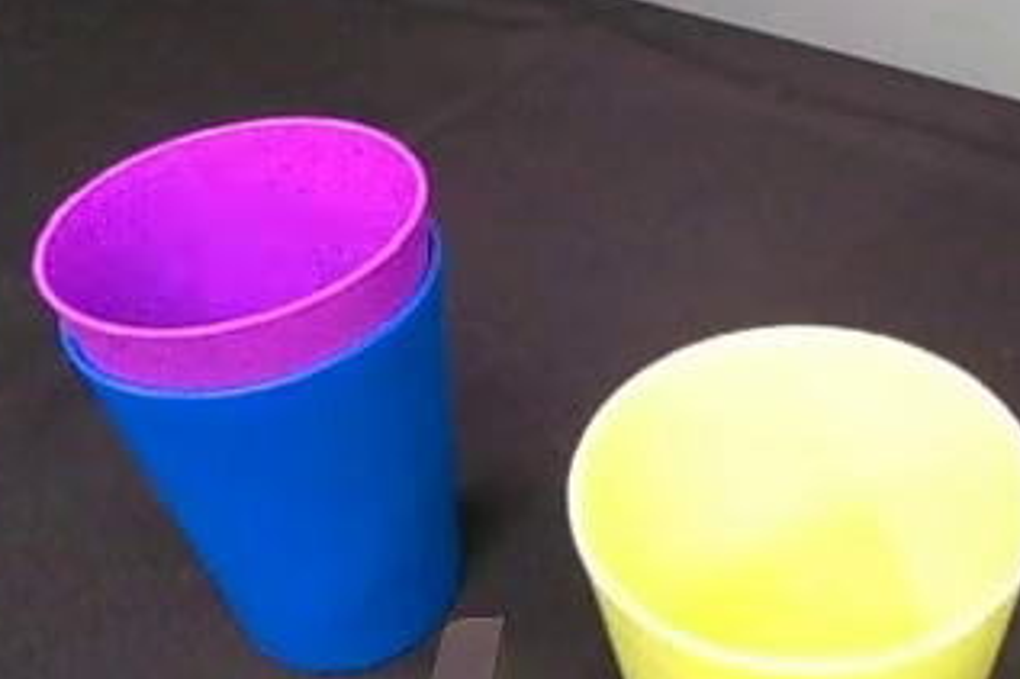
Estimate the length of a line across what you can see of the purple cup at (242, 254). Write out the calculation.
True size ≈ 6.0 cm
Edge pixels: (39, 291), (425, 222)
Size in the image = √((425 − 39)² + (291 − 222)²) = 392 px
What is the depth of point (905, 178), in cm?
37.9
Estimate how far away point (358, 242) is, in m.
0.242
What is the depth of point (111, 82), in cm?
45.9
